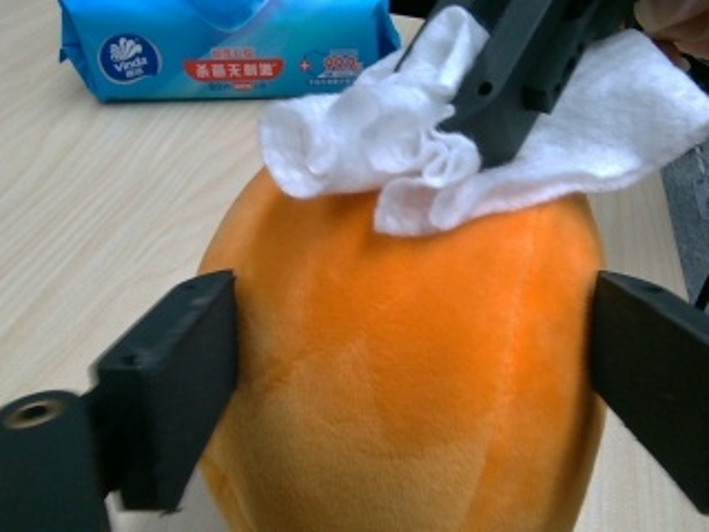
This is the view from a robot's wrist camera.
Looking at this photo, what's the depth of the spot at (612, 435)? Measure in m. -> 0.18
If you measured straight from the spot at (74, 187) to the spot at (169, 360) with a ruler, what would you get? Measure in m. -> 0.24
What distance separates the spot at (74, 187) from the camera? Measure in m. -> 0.26
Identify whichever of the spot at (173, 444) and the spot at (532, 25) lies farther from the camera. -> spot at (532, 25)
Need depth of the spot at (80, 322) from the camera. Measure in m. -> 0.21
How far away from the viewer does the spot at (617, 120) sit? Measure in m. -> 0.10
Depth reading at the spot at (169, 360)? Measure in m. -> 0.07
